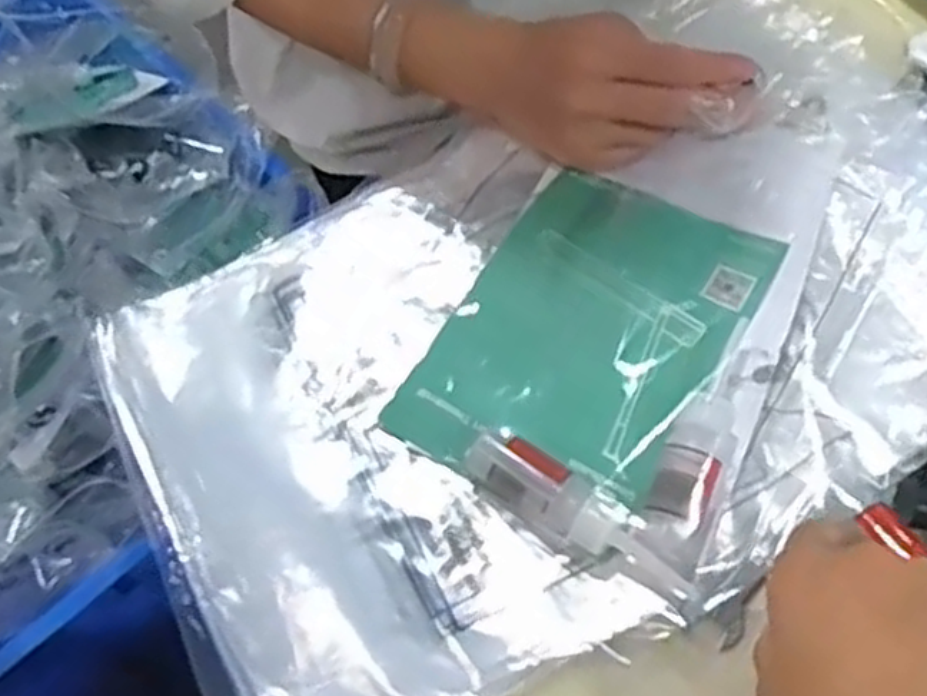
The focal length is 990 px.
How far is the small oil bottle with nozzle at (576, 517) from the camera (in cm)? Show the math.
Edge pixels: (471, 446), (691, 600)
Physical size ≈ 11.3 cm
Apparent size = sqrt((691 - 471)^2 + (600 - 446)^2) = 269 px
Distance from the camera = focal length * physical size / apparent size = 990 * 11.3 / 269 = 41.6 cm
